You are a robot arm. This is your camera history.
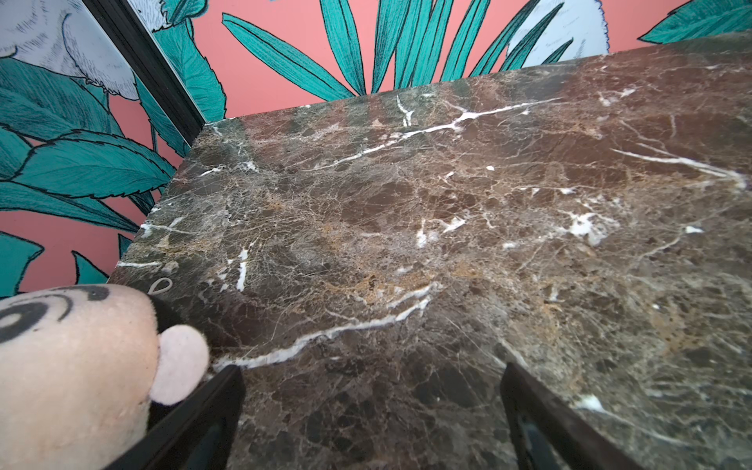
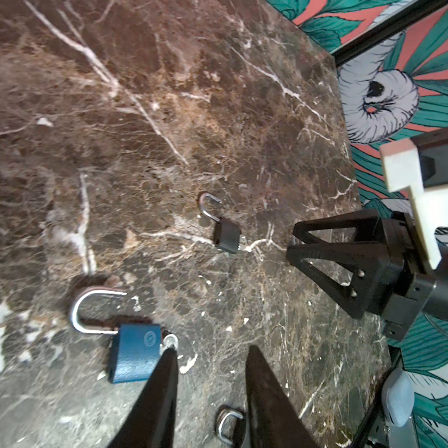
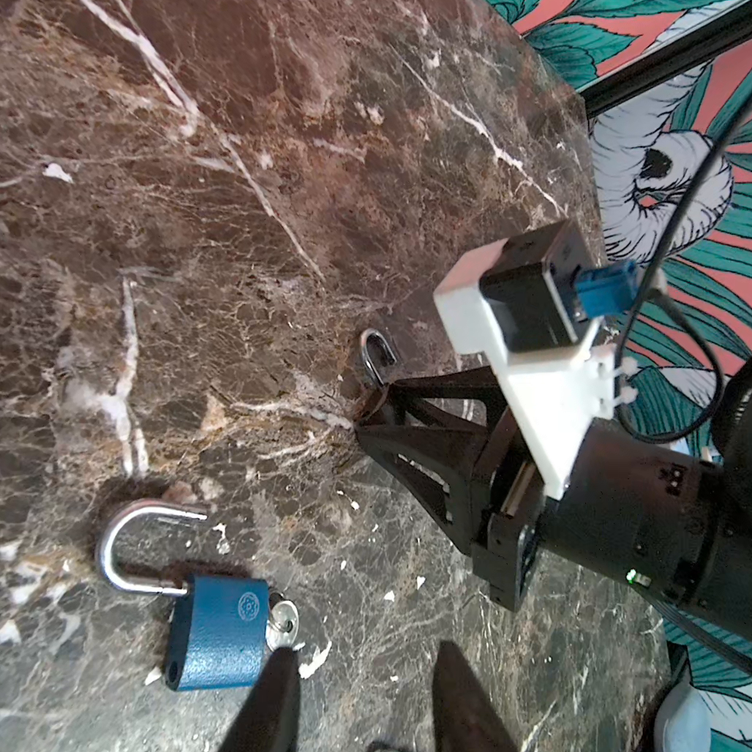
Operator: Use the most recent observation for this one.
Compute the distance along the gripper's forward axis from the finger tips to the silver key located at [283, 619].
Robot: The axial distance from the jaws to the silver key located at [283, 619] is 3.5 inches.
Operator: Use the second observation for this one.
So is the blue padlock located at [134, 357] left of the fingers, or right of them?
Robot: With the gripper as reference, the blue padlock located at [134, 357] sits to the left.
